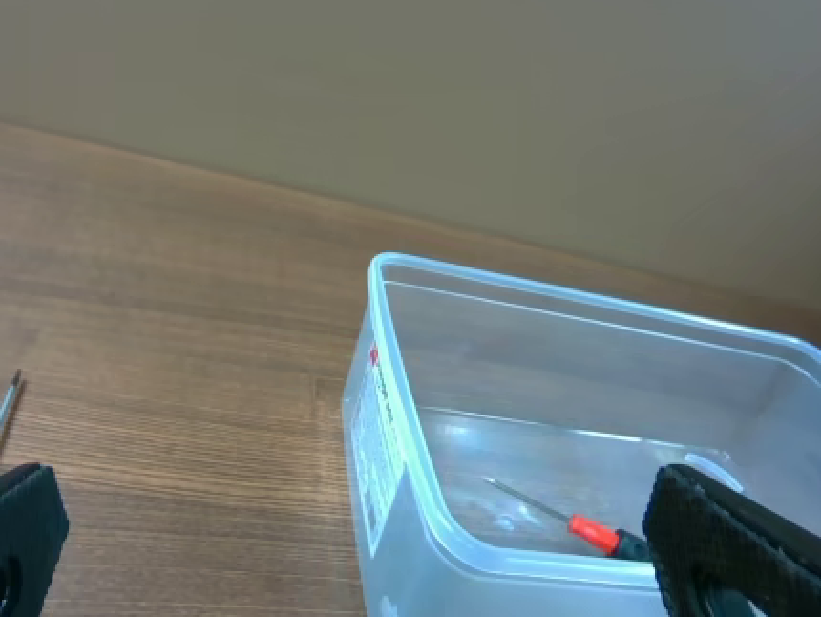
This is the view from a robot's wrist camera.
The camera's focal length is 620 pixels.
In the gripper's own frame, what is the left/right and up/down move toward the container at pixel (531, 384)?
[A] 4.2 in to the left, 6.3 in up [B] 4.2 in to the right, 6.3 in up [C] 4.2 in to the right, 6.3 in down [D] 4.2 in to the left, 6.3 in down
[C]

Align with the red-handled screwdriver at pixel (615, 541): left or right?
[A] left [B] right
[B]

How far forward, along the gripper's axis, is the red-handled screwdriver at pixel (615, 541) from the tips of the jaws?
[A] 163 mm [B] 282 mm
[A]

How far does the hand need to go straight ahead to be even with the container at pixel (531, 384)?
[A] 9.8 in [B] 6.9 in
[A]

